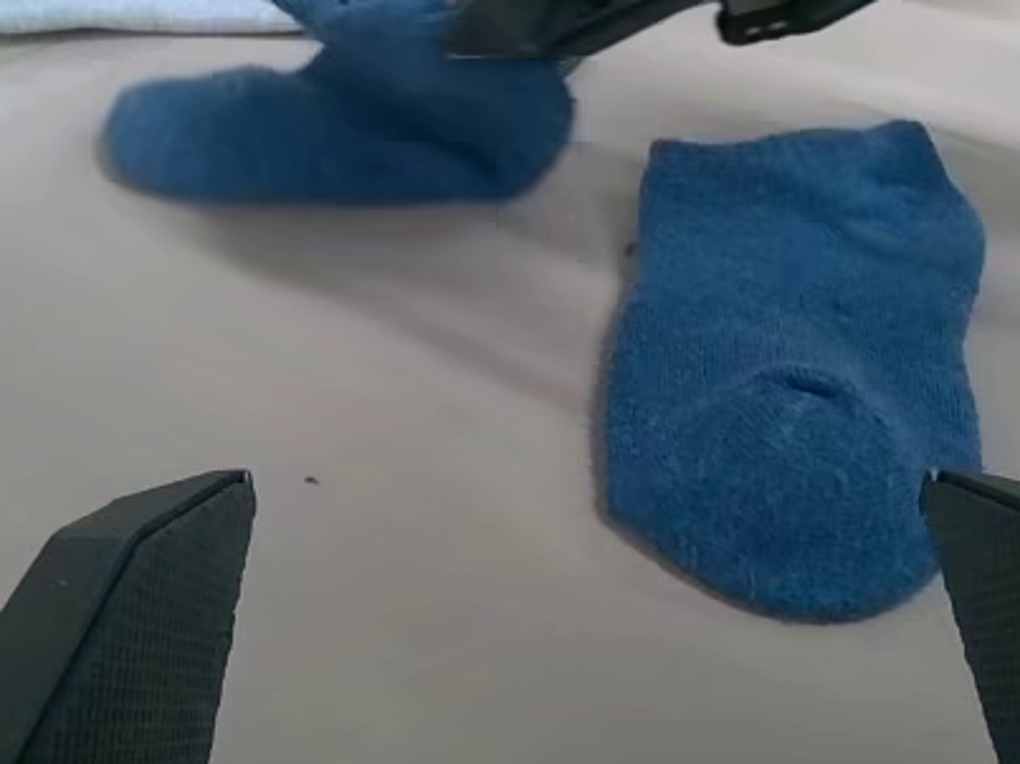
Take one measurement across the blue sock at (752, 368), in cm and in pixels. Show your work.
Physical span ≈ 7.6 cm
Endpoints: (612, 365), (966, 374)
Span in the image = √((966 - 612)² + (374 - 365)²) = 354 px
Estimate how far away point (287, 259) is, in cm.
22.7
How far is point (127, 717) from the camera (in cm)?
7.0
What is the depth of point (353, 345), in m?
0.205
